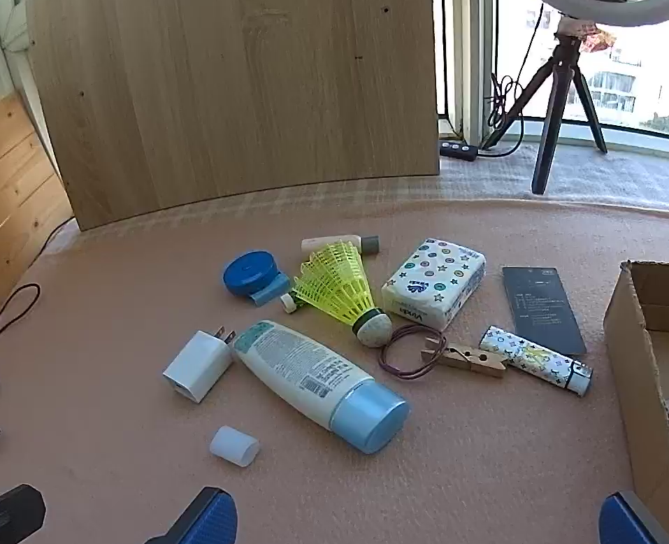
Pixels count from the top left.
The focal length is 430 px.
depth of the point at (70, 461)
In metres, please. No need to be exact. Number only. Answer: 0.29
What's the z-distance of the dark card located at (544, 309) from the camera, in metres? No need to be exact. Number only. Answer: 0.31
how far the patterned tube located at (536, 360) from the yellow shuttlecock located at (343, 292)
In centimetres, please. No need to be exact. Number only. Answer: 14
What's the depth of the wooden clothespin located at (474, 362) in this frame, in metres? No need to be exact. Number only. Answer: 0.27
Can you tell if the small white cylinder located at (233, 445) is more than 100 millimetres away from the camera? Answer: Yes
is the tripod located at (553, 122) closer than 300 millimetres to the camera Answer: No
